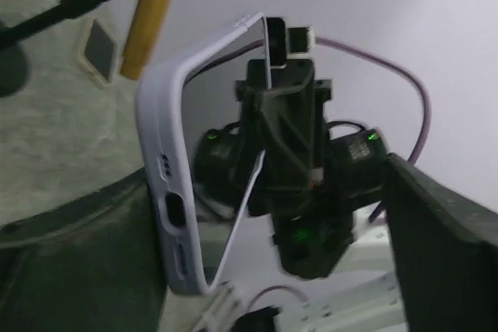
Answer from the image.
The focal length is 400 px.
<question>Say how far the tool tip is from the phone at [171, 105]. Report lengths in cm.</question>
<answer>6.6</answer>
